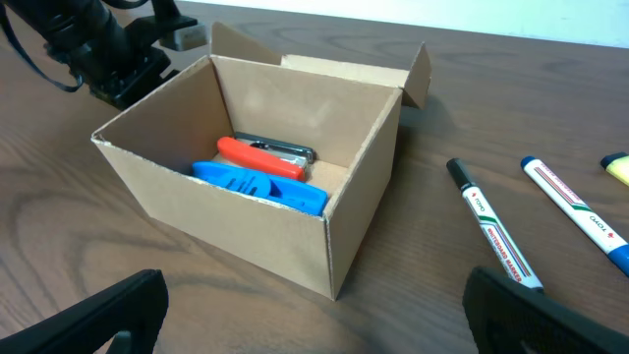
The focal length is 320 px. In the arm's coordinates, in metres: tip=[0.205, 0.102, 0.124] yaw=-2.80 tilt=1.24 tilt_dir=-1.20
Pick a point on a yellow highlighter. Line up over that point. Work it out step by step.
Yellow highlighter: at (614, 162)
Spot straight below the gripper: below the image
Gap right in the image ≈ 0.258 m
Gap up in the image ≈ 0.168 m
Image right, in the arm's axes = (cos(yaw), sin(yaw)) = (cos(-2.80), sin(-2.80)) = (-0.942, -0.335)
Image up, in the arm's axes = (-sin(yaw), cos(yaw)) = (0.335, -0.942)
Move = gap right * image right + gap up * image up = 0.258 * (-0.942, -0.335) + 0.168 * (0.335, -0.942) = (-0.187, -0.245) m
Goal = tip + move = (0.205, 0.102) + (-0.187, -0.245) = (0.018, -0.143) m
Distance to move = sqrt((-0.187)^2 + (-0.245)^2) = 0.308 m
Already lined up (within 0.02 m)? 0.308 >= 0.02, so no
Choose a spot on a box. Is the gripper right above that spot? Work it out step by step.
Box: at (319, 103)
Spot straight below the gripper: below the image
Gap right in the image ≈ 0.001 m
Gap up in the image ≈ 0.201 m
Image right, in the arm's axes = (cos(yaw), sin(yaw)) = (cos(-2.80), sin(-2.80)) = (-0.942, -0.335)
Image up, in the arm's axes = (-sin(yaw), cos(yaw)) = (0.335, -0.942)
Move = gap right * image right + gap up * image up = 0.001 * (-0.942, -0.335) + 0.201 * (0.335, -0.942) = (0.066, -0.190) m
Goal = tip + move = (0.205, 0.102) + (0.066, -0.190) = (0.271, -0.088) m
Distance to move = sqrt(0.066^2 + (-0.190)^2) = 0.201 m
Lined up (within 0.02 m)? 0.201 >= 0.02, so no
